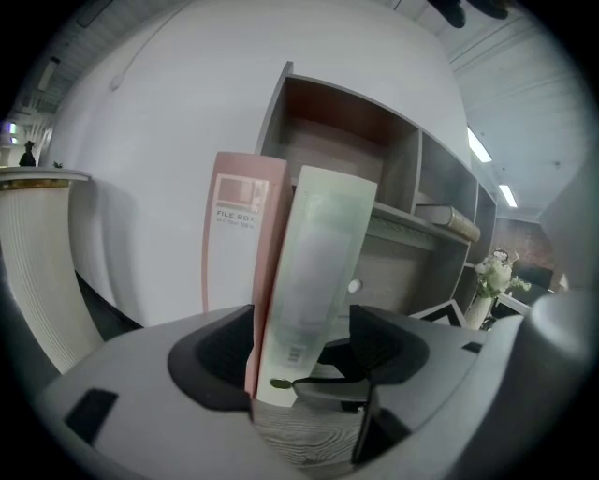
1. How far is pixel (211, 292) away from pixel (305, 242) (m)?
0.096
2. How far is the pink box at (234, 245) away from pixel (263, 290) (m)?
0.042
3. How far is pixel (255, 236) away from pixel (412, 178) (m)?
0.329
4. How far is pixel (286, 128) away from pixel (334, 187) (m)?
0.330
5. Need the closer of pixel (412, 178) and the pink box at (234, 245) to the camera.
pink box at (234, 245)
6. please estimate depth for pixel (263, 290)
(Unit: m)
0.109
